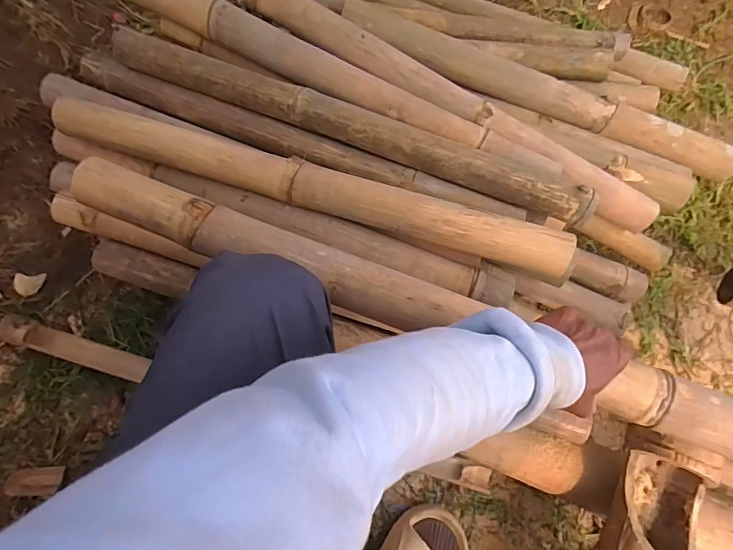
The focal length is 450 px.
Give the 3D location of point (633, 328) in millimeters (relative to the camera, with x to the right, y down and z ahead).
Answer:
(437, 87, 730)

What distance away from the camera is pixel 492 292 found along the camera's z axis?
0.56m

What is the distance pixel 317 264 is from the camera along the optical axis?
463 millimetres

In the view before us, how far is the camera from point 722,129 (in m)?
0.85

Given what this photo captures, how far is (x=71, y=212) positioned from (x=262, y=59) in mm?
334

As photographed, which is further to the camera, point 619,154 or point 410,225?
point 619,154

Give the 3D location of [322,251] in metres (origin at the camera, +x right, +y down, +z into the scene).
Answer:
(-0.046, -0.025, 0.465)

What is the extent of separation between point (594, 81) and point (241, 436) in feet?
2.64

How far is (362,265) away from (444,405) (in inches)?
8.76

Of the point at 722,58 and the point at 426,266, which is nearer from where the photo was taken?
the point at 426,266

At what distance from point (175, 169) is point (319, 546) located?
563 millimetres

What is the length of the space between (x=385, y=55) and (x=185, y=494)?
2.074 feet

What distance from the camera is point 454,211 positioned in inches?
21.45

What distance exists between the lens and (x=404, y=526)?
0.60 m

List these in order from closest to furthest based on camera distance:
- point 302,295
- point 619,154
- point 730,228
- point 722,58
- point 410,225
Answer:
point 302,295 < point 410,225 < point 619,154 < point 730,228 < point 722,58

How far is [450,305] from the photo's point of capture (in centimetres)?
45.5

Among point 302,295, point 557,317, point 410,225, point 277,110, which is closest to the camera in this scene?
point 302,295

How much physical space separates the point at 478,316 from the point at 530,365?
0.06 meters

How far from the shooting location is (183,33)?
66.1 cm

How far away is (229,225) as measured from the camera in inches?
18.16

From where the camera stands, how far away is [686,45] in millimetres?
889

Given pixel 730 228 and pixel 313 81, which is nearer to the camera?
pixel 313 81

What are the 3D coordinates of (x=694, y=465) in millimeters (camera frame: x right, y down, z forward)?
(361, 210, 489)
